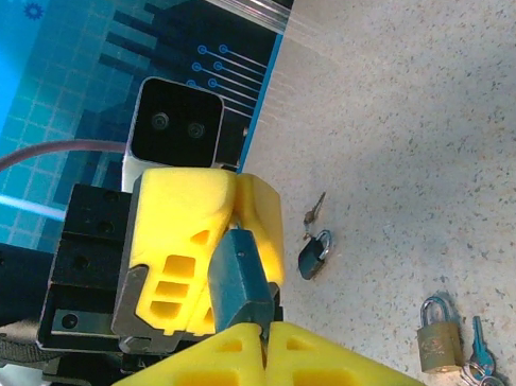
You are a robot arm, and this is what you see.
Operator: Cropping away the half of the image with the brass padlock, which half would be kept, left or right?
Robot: left
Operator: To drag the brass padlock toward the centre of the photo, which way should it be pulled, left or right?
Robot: left
